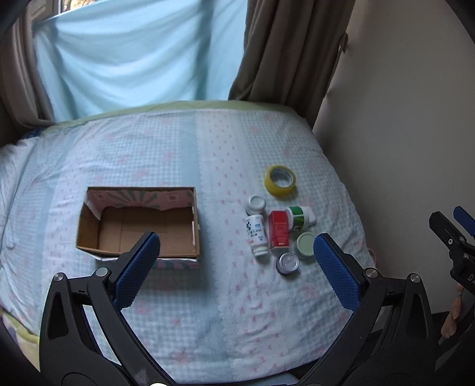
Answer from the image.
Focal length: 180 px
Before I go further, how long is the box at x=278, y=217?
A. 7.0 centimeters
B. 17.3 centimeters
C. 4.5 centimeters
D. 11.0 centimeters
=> D. 11.0 centimeters
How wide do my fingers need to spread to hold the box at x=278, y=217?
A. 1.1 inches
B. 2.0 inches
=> B. 2.0 inches
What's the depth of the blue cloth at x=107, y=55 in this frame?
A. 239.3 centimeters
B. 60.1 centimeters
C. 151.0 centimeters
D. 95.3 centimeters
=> B. 60.1 centimeters
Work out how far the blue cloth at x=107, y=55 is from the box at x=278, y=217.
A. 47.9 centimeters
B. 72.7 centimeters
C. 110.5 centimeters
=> C. 110.5 centimeters
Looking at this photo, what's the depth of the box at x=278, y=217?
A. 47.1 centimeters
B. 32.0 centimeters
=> A. 47.1 centimeters
